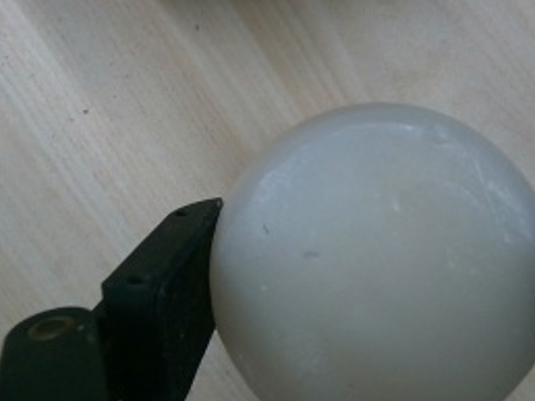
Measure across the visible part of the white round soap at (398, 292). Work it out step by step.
Actual size ≈ 6.0 cm
Edge pixels: (261, 155), (503, 398)
Apparent size = sqrt((503 - 261)^2 + (398 - 155)^2) = 343 px
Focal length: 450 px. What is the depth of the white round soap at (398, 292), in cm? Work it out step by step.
Distance from the camera = focal length * actual size / apparent size = 450 * 6.0 / 343 = 7.9 cm
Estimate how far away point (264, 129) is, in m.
0.14
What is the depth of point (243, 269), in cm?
7.8
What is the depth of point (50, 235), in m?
0.14
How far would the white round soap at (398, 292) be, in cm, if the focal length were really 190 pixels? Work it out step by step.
Distance from the camera = focal length * actual size / apparent size = 190 * 6.0 / 343 = 3.3 cm
